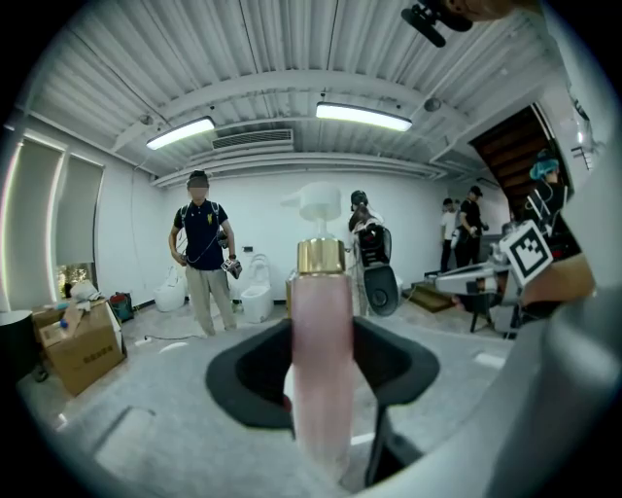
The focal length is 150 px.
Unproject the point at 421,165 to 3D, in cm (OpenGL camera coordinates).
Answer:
(190.1, 147.4, -205.1)

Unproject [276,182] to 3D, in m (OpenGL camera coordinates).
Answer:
(-0.598, 1.070, -2.197)

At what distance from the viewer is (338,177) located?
7.543 feet

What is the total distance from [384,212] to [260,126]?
7.615ft

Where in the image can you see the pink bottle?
(321,365)

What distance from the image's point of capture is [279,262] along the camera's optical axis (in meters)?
2.232

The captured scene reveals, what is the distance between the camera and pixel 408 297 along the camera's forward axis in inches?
86.09

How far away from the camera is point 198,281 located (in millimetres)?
1048

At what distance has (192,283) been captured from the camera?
1.027m

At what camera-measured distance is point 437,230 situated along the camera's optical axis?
8.353 feet

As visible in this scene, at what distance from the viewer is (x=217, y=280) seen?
1121mm

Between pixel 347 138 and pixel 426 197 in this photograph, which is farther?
pixel 426 197

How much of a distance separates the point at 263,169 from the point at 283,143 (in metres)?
0.559

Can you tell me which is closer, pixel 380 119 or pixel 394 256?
pixel 380 119

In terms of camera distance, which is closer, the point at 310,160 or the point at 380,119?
the point at 380,119

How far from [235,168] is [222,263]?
180.5 cm

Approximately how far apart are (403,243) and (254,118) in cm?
304.0

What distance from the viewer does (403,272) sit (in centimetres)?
247.0
